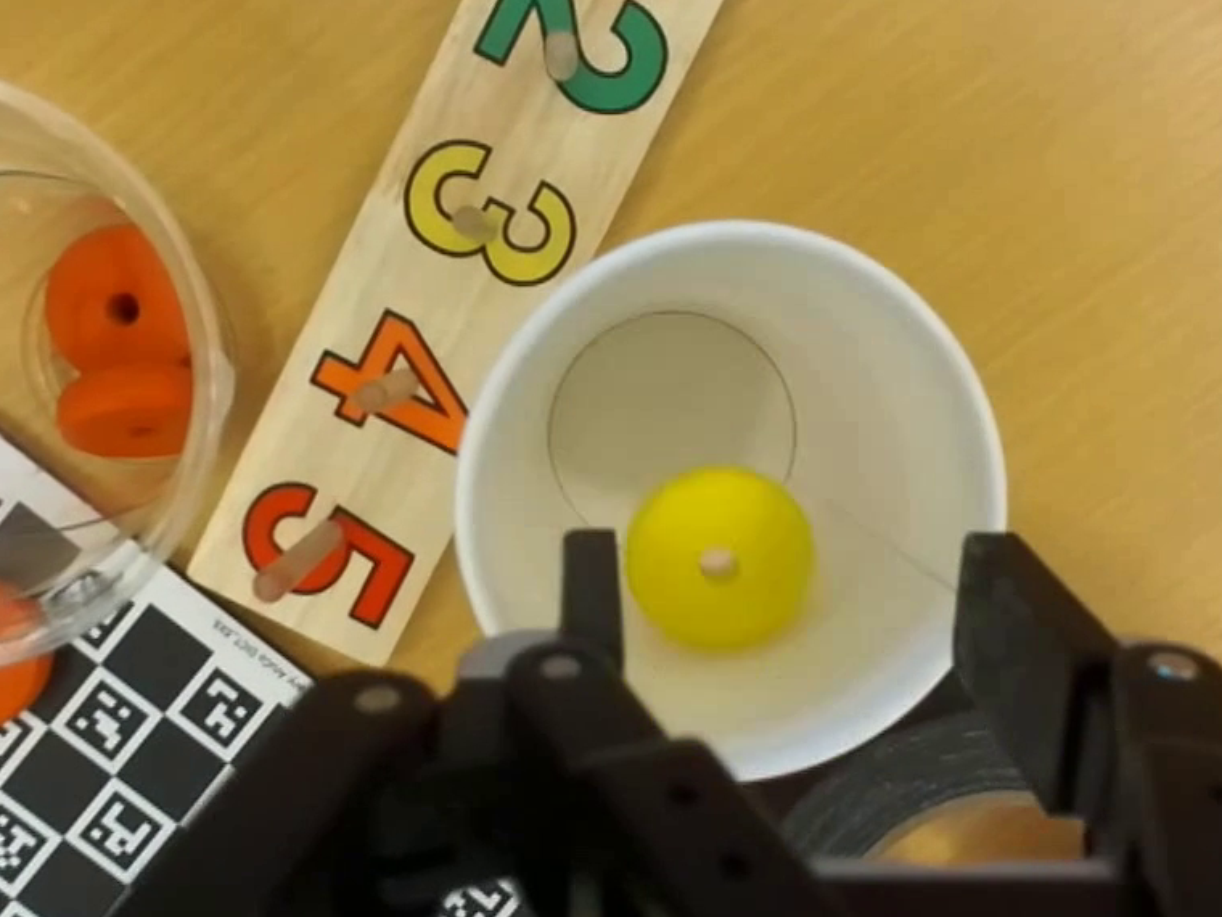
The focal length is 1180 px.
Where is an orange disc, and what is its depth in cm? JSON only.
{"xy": [114, 311], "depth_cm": 26.9}
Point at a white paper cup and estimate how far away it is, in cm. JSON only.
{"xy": [737, 348], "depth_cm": 28.3}
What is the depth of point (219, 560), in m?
0.284
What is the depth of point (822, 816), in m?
0.255
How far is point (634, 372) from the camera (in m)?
0.284
